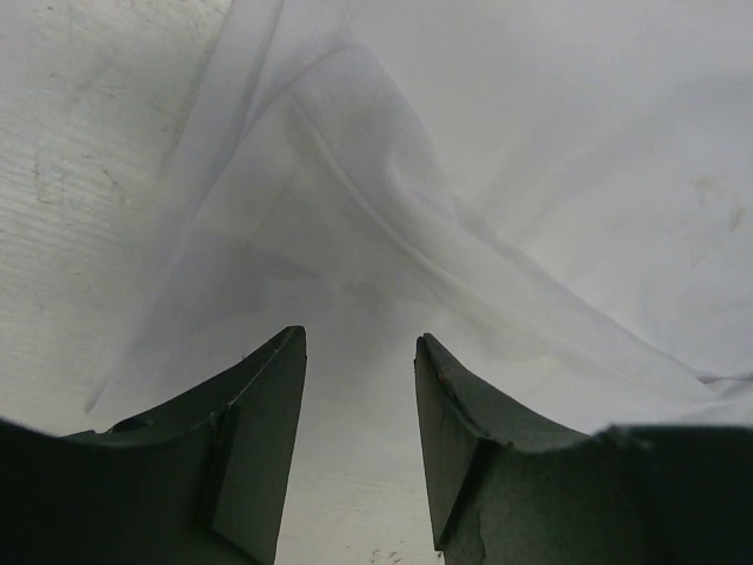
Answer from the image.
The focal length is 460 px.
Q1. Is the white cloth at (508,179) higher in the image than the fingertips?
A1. Yes

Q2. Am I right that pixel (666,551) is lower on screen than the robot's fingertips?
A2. Yes

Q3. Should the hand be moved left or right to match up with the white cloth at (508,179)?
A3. Right

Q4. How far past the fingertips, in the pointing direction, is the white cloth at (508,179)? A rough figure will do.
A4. 0.06 m

